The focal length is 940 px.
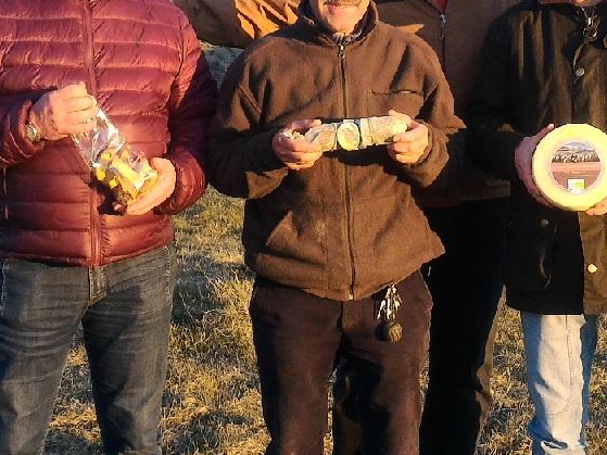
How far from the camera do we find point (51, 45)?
3.11 m

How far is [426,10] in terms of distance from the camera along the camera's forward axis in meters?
3.60

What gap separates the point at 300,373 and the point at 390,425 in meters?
0.38

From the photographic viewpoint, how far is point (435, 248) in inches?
133

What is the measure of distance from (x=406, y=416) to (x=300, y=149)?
3.69ft

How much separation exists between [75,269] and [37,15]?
86cm

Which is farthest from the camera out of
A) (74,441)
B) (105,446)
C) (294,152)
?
(74,441)

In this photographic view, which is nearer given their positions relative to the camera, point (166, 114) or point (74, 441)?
point (166, 114)

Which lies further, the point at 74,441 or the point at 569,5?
the point at 74,441

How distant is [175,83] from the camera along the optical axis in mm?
3351

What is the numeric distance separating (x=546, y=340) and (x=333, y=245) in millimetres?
834

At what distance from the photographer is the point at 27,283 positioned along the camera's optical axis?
3.20 metres

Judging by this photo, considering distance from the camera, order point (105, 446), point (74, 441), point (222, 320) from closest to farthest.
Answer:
1. point (105, 446)
2. point (74, 441)
3. point (222, 320)

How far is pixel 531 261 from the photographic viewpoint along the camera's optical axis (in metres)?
3.23

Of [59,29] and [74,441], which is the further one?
[74,441]

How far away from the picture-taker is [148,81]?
10.6 feet

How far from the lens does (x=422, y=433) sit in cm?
398

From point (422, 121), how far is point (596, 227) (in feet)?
2.23

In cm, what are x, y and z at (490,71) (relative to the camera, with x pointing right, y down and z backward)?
(69, -58, -340)

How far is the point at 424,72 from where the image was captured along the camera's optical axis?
320cm

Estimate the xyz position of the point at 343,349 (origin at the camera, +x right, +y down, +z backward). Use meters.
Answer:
(0.14, 0.43, -3.41)

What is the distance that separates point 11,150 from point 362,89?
3.75 feet

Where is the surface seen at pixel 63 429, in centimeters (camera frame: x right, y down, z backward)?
(-133, 111, -538)
